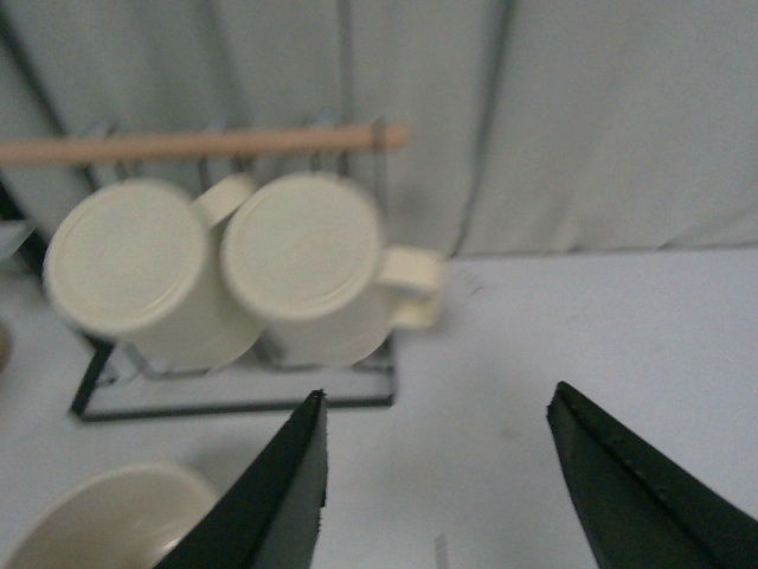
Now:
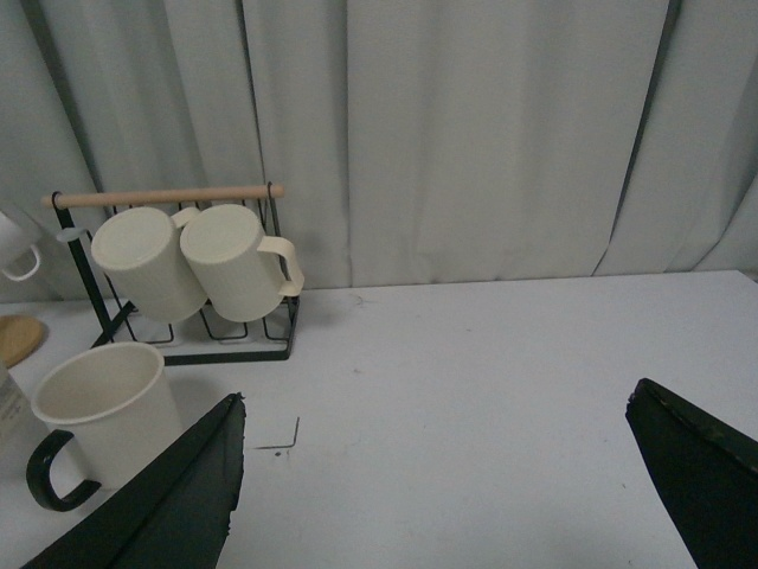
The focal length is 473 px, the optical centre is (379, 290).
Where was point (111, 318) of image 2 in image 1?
hidden
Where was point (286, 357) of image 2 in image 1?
[389, 404]
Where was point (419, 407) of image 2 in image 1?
hidden
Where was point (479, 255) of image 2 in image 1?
[659, 218]
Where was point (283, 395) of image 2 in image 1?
[401, 483]
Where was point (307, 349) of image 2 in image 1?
[418, 384]
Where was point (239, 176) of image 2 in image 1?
[304, 95]
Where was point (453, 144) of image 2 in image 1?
[701, 37]
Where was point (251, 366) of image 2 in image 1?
[338, 420]
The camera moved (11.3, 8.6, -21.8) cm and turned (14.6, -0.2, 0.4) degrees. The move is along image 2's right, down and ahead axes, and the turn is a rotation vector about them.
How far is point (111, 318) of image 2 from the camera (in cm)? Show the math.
Same point in image 1: hidden, so can't triangulate
Depth by eye ≈ 57.9 cm
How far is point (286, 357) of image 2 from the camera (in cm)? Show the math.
Same point in image 1: (389, 404)
Lens distortion: small
Without the rotation = (389, 404) rotated by (-14.6, 0.2, -0.4) degrees = (393, 543)
Disparity in y = 543 − 357 = 186 px
Pixels from centre = 543 − 290 = 253 px
Depth = (focal length × move down − pixels from centre × move ahead) / disparity = (473 × 8.6 − 253 × (-21.8)) / 186 = (4067.8 − (-5515.4)) / 186 = 9583.2 / 186 = 51.5 cm
